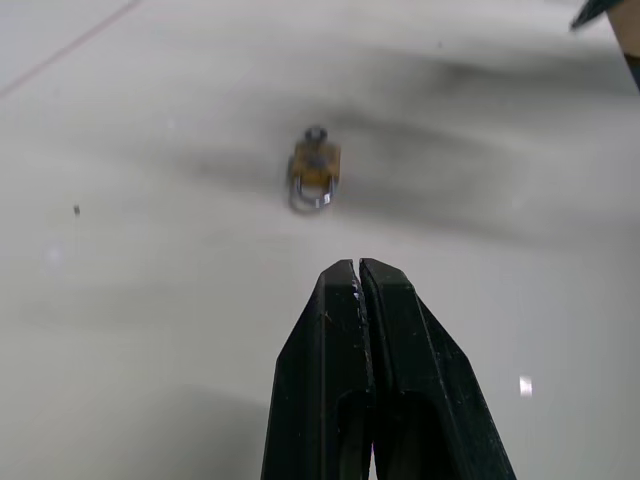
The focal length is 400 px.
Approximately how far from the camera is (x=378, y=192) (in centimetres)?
19.8

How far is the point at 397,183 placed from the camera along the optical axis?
203mm

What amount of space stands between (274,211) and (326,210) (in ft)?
0.080

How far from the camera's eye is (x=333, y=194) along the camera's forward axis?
0.194 meters

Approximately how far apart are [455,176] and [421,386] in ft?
0.563

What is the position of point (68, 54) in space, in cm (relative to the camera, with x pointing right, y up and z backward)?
(-17.1, 12.8, -26.5)

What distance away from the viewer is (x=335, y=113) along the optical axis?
234 millimetres

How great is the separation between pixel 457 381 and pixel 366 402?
0.015m

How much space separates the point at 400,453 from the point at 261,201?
140mm

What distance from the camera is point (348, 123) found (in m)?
0.229

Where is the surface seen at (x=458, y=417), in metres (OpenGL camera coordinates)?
(0.020, -0.026, -0.057)

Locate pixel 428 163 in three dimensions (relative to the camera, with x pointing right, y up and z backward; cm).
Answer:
(5.9, 4.2, -21.4)

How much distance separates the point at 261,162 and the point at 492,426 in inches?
6.61

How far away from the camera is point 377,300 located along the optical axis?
0.244ft

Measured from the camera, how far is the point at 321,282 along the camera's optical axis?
7.8 cm

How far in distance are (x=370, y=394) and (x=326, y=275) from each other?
2.8 cm

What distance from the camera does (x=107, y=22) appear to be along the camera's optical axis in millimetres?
297

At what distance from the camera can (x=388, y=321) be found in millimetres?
69
